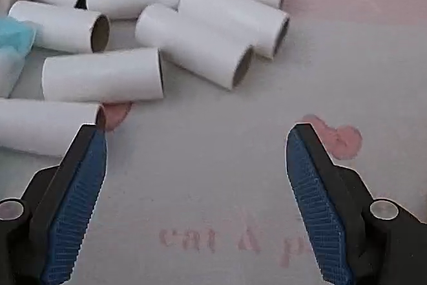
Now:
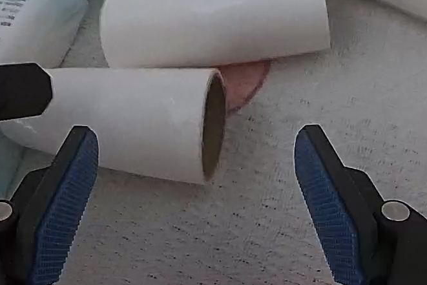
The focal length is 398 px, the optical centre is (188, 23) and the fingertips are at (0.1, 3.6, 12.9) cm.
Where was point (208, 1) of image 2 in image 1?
[99, 69]
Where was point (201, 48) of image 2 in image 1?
[94, 94]
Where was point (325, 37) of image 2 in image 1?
[160, 93]
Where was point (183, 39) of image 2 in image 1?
[84, 88]
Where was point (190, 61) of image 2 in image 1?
[88, 99]
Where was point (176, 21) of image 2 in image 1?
[85, 76]
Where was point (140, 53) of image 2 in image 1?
[62, 94]
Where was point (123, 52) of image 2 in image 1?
[54, 93]
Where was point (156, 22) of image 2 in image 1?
[73, 75]
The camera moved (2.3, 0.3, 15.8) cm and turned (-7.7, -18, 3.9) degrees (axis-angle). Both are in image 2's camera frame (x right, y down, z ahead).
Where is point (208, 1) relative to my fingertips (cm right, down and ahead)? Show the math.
Match in image 1: (99, 69)
Lens distortion: too large to triangulate
Depth by eye ~ 15.6 cm
Right of the camera = (x - centre x) * depth / focal length = (208 - 188) * 15.6 / 398 = 0.8 cm
Down from the camera = (y - centre y) * depth / focal length = (1 - 23) * 15.6 / 398 = -0.9 cm
From the fingertips = (right, down, depth) - fingertips = (0.8, -0.9, 15.6) - (0.1, 3.6, 12.9) = (0.7, -4.5, 2.7) cm
Between the fingers? no
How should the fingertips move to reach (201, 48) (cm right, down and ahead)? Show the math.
Match in image 1: (94, 94)
Lens distortion: too large to triangulate
Depth by eye ~ 16.0 cm
Right of the camera = (x - centre x) * depth / focal length = (201 - 188) * 16.0 / 398 = 0.5 cm
Down from the camera = (y - centre y) * depth / focal length = (48 - 23) * 16.0 / 398 = 1.0 cm
From the fingertips = (right, down, depth) - fingertips = (0.5, 1.0, 16.0) - (0.1, 3.6, 12.9) = (0.4, -2.6, 3.1) cm
Between the fingers? no
